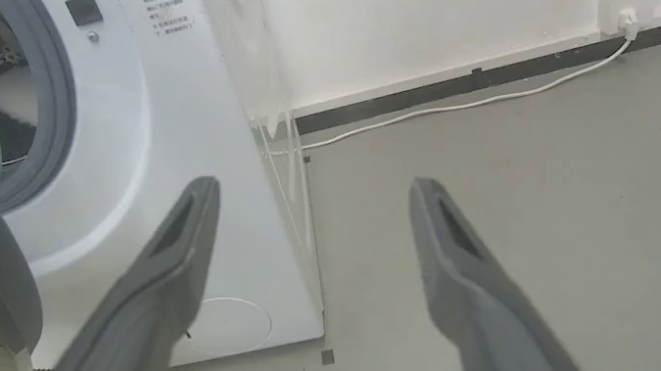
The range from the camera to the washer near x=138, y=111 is 42 centimetres.
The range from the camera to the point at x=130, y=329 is 7 centimetres.
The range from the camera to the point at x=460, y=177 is 85 centimetres.
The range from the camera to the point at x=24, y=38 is 37 centimetres.
